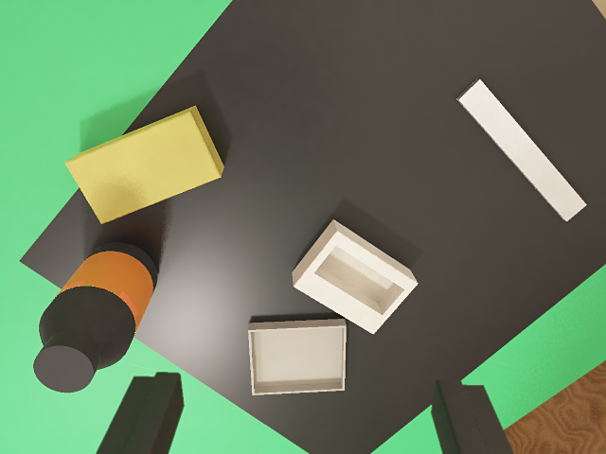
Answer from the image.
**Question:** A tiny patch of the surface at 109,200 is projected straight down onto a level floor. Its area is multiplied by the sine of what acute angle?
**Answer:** 90 degrees.

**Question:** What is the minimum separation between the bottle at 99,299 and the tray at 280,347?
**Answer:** 0.07 m.

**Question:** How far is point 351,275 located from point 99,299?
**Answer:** 0.17 m.

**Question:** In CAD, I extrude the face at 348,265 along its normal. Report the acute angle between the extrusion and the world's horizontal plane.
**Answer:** 90 degrees.

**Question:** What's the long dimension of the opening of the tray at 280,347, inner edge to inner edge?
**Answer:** 0.07 m.

